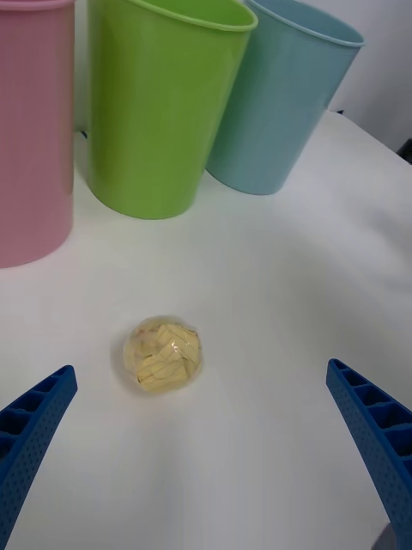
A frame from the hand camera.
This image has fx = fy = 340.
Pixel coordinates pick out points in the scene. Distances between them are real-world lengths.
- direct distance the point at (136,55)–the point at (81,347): 262 millimetres
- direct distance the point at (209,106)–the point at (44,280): 245 millimetres
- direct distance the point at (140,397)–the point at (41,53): 262 millimetres
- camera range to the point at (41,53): 219 millimetres
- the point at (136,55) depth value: 293 millimetres
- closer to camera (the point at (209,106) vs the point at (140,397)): the point at (140,397)
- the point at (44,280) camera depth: 341 millimetres
